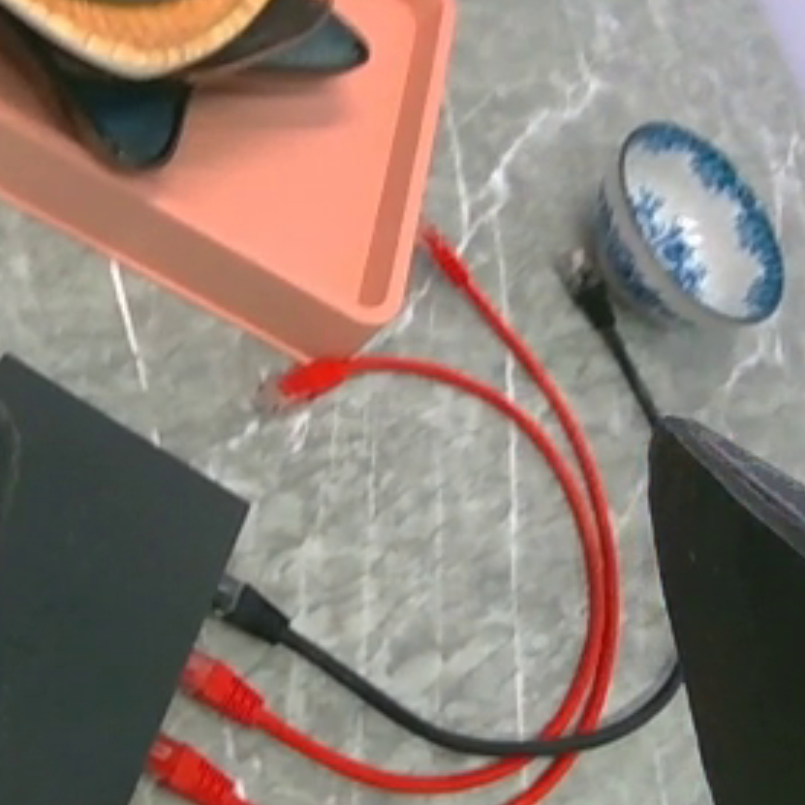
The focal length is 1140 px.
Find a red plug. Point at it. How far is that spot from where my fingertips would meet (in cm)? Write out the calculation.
Where the fingertips would meet: at (325, 436), depth ≈ 14.9 cm
Red plug: at (210, 678), depth ≈ 37.1 cm
Forward = object depth - fingertip depth = 37.1 - 14.9 = 22.2 cm
Right of the fingertips ≈ -4.6 cm
Down from the fingertips ≈ 10.6 cm
Straight-line distance = sqrt(forward^2 + right^2 + down^2) = sqrt(22.2^2 + (-4.6)^2 + 10.6^2) = 25.0 cm
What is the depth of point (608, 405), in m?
0.57
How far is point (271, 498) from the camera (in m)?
0.43
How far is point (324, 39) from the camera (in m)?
0.48
